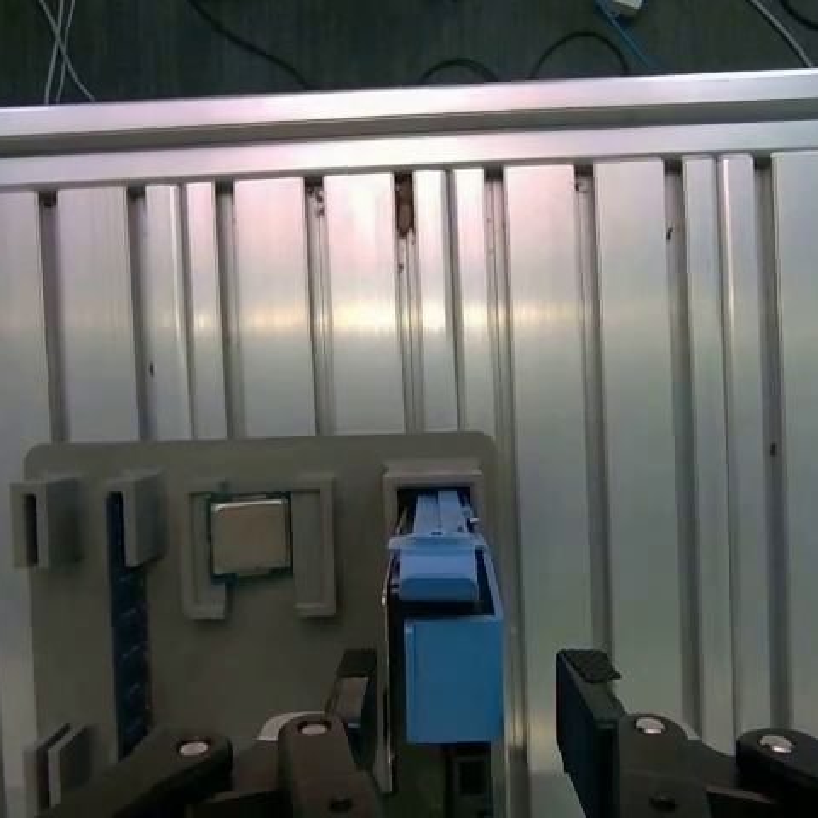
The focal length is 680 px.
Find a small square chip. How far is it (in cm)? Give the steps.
Pixel: (249, 537)
Edge pixels: (248, 496), (251, 574)
Span in pixels = √((251 − 248)² + (574 − 496)²) = 78 px
Actual span ≈ 3.3 cm
Depth = focal length × actual span ÷ span in pixels = 680 × 3.3 ÷ 78 = 28.8 cm
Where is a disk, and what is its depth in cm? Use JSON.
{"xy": [450, 656], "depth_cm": 14.2}
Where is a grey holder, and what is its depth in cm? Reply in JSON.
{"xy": [278, 469], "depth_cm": 29.3}
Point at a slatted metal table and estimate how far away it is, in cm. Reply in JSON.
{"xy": [737, 426], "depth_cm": 30.3}
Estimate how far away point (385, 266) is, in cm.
30.1
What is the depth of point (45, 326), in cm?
30.3
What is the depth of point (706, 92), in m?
0.296
